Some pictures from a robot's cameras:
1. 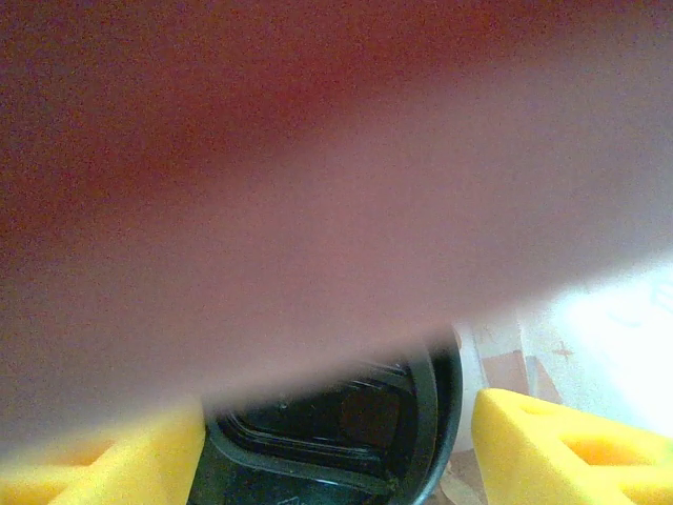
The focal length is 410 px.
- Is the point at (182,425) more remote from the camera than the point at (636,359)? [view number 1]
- No.
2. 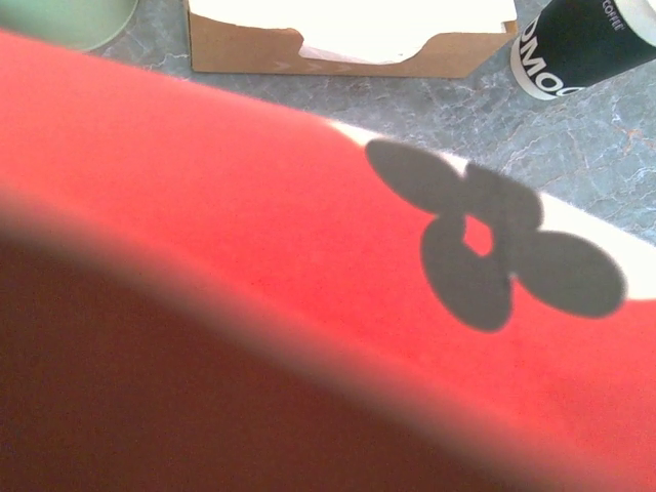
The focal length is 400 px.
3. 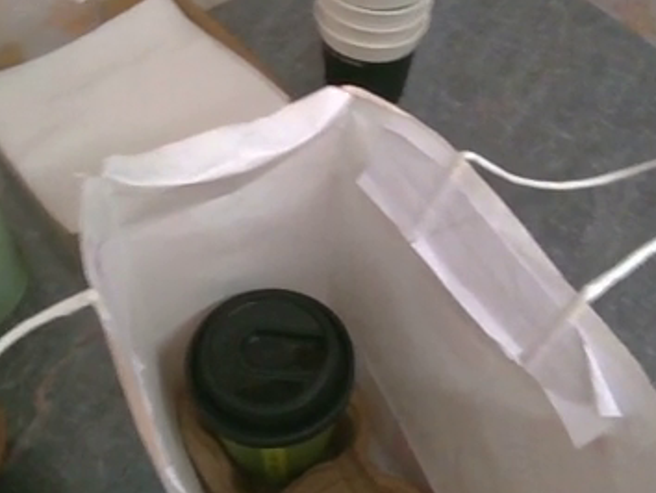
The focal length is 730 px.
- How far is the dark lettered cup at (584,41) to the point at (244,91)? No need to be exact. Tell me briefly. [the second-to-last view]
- roughly 0.23 m
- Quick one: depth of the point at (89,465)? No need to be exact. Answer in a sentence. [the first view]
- The camera is 0.06 m from the point at (89,465).
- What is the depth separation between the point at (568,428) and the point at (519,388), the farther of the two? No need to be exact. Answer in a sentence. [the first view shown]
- The point at (519,388) sits 0.16 m further back.
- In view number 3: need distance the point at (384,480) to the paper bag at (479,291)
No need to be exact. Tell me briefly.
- Close to 0.18 m.
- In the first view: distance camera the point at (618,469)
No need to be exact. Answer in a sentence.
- The depth is 0.06 m.
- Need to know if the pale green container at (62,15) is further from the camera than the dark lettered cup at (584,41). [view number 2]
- No.
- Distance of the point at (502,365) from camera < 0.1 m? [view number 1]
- No.
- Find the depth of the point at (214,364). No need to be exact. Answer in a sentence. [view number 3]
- That's 0.37 m.
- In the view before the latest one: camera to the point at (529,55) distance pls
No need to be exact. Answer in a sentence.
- I'd estimate 0.31 m.
